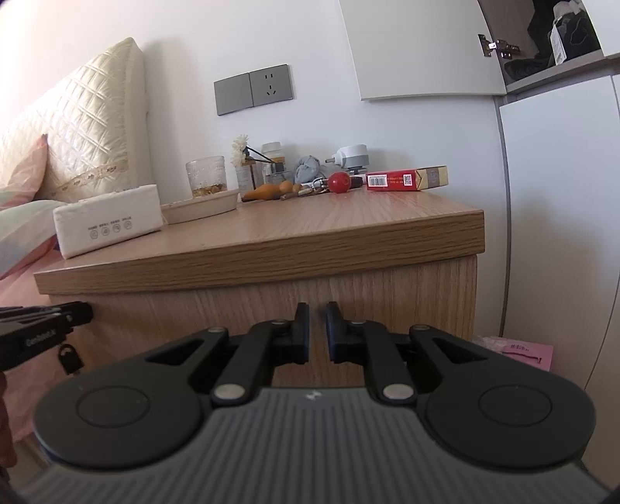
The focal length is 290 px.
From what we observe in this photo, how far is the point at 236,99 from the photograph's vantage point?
1.882ft

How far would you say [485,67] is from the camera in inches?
19.07

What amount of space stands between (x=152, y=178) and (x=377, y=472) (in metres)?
0.721

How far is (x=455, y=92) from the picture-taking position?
0.516 metres

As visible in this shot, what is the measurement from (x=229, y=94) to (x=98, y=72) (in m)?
0.357

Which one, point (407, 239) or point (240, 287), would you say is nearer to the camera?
point (407, 239)

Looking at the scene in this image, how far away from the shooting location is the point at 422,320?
16.8cm

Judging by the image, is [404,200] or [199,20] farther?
[199,20]

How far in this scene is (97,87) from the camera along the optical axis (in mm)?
456

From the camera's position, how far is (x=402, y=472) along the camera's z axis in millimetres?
34

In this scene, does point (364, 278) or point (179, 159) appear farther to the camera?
point (179, 159)

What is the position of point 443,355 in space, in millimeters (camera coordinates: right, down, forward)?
(36, 32, 69)

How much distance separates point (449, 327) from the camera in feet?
0.553

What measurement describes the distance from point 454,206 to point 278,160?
438 mm

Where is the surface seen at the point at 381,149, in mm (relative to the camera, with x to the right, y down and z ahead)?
(143, -194, 584)

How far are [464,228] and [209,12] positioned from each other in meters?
0.760

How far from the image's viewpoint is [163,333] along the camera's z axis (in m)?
0.193

